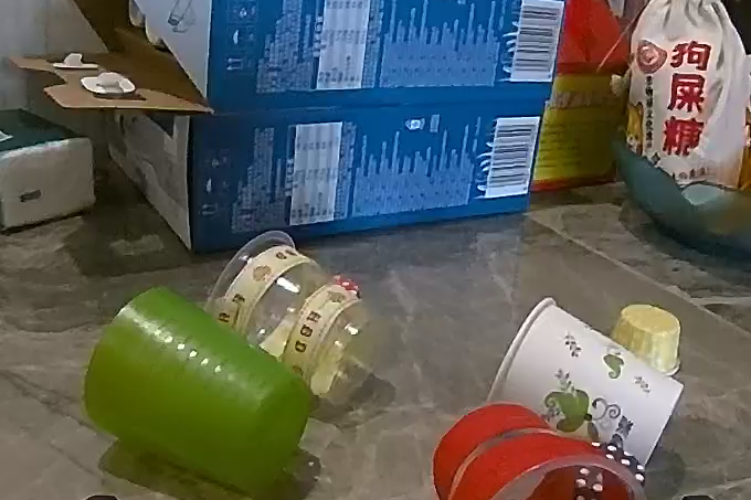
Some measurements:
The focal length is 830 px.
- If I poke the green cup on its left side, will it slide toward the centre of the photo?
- Yes
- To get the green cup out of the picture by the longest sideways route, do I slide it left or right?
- Right
